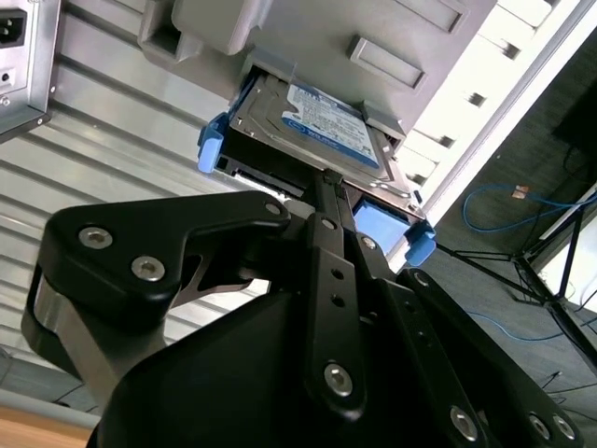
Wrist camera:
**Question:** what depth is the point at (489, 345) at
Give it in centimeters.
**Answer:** About 9.8 cm

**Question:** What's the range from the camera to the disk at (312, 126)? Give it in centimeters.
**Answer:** About 20.2 cm

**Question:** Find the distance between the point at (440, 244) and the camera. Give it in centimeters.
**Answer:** About 134.2 cm

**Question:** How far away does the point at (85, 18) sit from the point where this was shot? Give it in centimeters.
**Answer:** About 27.5 cm

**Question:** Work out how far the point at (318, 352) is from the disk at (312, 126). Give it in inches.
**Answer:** About 6.1 in

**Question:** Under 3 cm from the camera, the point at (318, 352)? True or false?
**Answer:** False

